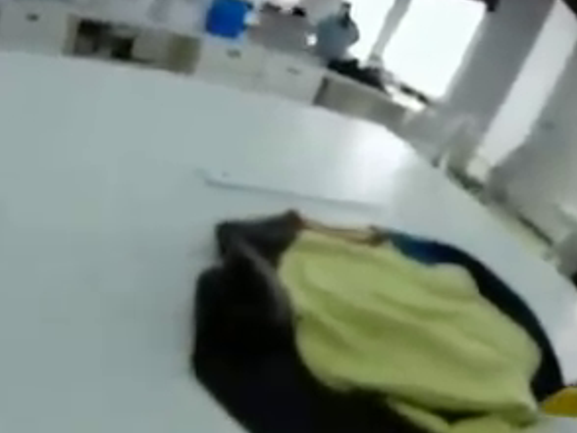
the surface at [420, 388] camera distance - 26 cm.
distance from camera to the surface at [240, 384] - 24 cm.
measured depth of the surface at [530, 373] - 30 cm.
